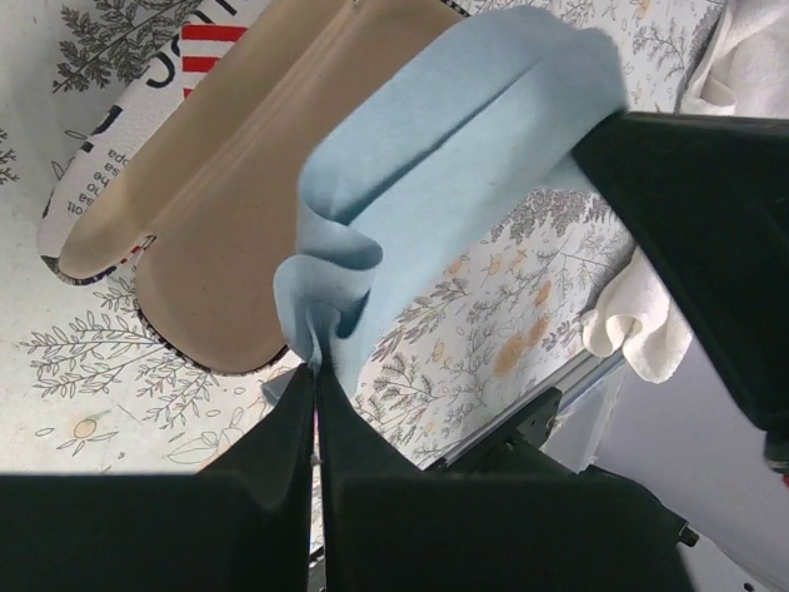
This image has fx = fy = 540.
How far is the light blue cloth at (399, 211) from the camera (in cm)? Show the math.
Real size ~ 10.4 cm
Opposite edges: (279, 317), (604, 33)
Apparent size = sqrt((604 - 279)**2 + (317 - 33)**2) = 432 px
Depth = focal length * real size / apparent size = 540 * 10.4 / 432 = 13.0 cm
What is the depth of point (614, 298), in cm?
49.2
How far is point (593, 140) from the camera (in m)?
0.131
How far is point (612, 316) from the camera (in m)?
0.487
